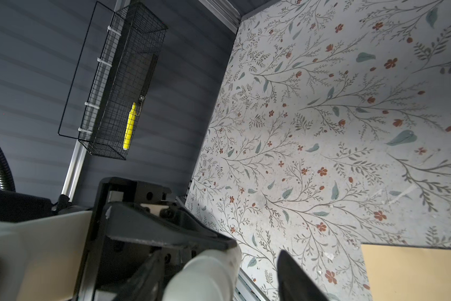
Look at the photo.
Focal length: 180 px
Would pulling the tan envelope at pixel (423, 281) toward the small white tube at pixel (200, 284) mean dragging it to the right in the image?
A. yes
B. no
B
If the small white tube at pixel (200, 284) drifted to the right in the image, would it gain clearance from the tan envelope at pixel (423, 281)?
A. yes
B. no
B
If they were matching objects, which would take up fewer pixels in this wrist-camera shot, the small white tube at pixel (200, 284) or the tan envelope at pixel (423, 281)?
A. the small white tube
B. the tan envelope
B
Would the tan envelope at pixel (423, 281) need a longer hook than the small white tube at pixel (200, 284) to pull it in to the camera?
A. yes
B. no
A
